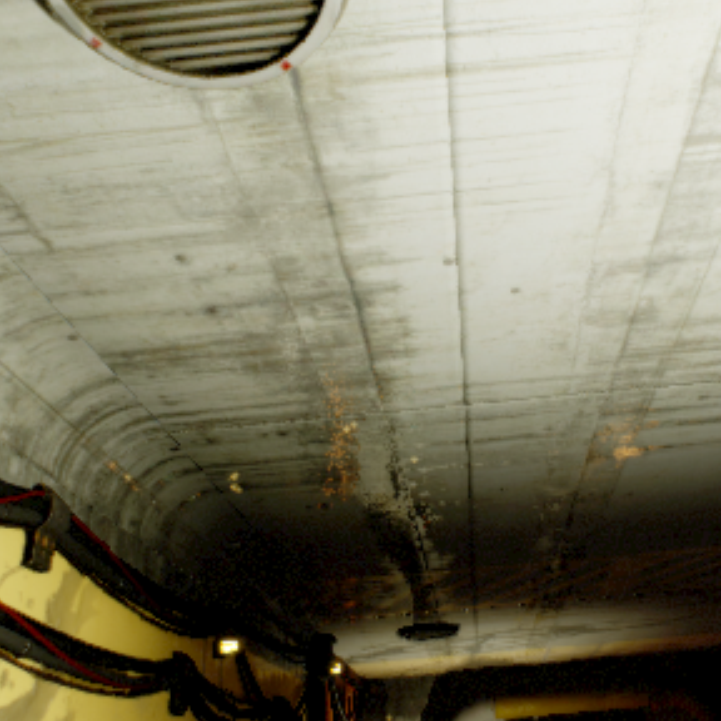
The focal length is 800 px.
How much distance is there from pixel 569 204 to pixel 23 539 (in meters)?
2.92

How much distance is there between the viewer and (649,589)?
9.41 meters

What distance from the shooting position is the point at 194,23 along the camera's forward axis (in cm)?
224

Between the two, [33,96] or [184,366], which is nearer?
[33,96]

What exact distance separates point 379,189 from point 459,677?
13934 mm

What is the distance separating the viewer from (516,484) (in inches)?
230

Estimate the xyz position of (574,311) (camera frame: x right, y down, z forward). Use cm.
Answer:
(103, -23, 373)

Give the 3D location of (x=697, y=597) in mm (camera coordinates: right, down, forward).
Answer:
(4369, 3051, 9984)

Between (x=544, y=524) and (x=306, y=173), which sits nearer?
(x=306, y=173)

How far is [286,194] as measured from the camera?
9.68ft

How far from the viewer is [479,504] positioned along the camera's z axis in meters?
6.22

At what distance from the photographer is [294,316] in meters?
3.69

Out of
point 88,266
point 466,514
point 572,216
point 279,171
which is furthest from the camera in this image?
point 466,514

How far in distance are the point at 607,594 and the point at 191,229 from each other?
26.6 ft

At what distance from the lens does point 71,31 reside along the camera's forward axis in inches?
87.4

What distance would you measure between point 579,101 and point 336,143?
0.82m

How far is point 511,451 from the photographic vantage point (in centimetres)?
527

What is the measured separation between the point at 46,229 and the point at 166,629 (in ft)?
10.7

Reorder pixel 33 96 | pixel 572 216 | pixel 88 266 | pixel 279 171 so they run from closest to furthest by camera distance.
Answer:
pixel 33 96, pixel 279 171, pixel 572 216, pixel 88 266

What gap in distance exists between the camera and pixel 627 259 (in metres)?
3.36

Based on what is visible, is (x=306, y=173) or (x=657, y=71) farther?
(x=306, y=173)

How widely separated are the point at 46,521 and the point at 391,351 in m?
1.84

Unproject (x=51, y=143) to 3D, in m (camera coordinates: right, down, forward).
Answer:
(-1.00, -0.71, 2.71)
